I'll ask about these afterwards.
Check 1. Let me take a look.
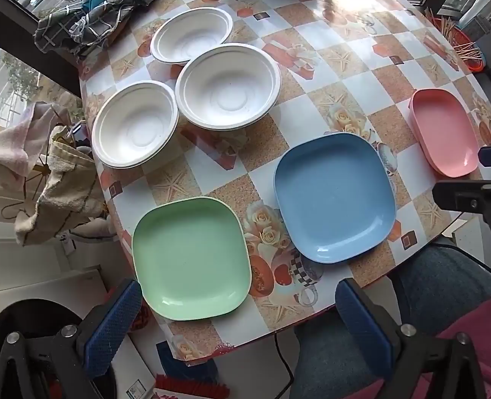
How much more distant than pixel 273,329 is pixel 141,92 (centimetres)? by 5.7 cm
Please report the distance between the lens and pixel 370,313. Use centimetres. Depth: 7.4 cm.
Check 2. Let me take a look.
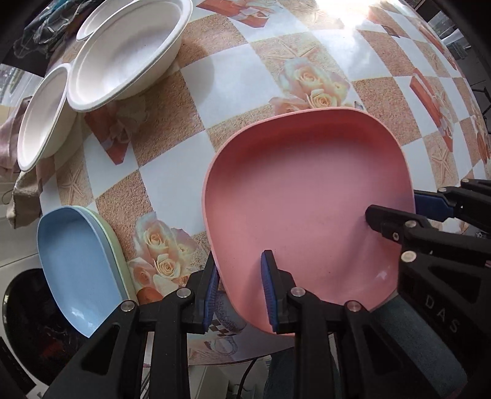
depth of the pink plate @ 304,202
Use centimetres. 11.3 cm, roughly.
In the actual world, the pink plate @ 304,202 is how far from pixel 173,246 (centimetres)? roughly 9.7 cm
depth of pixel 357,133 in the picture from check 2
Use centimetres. Roughly 10.0 cm.
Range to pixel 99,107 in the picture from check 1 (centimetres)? Looks like 32.8 cm.
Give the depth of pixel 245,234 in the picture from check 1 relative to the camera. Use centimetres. It's 27.0 cm away.
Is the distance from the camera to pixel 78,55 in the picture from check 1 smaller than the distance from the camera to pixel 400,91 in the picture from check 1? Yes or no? no
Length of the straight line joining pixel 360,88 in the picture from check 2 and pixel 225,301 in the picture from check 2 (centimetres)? My estimate is 20.2 cm.
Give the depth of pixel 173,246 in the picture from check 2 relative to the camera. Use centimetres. 13.2 cm from the camera.
